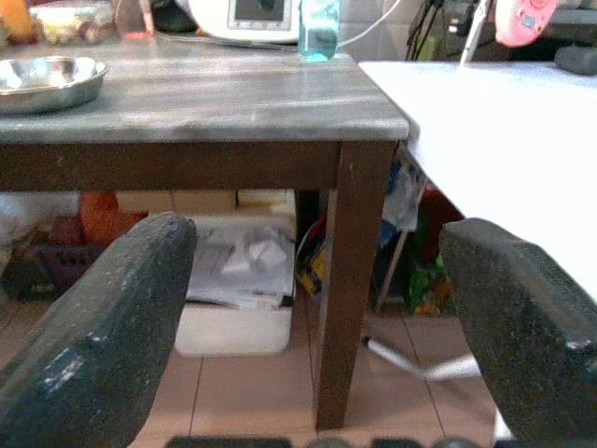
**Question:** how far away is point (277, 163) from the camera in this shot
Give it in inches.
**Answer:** 16.5 in.

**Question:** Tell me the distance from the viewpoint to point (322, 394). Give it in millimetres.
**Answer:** 741 mm.

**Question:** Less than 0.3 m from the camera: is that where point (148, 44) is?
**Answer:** Nope.

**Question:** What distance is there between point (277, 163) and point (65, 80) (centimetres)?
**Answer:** 28.5 cm.

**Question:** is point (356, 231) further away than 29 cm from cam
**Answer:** Yep.

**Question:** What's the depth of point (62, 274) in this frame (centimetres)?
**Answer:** 107.9 cm.

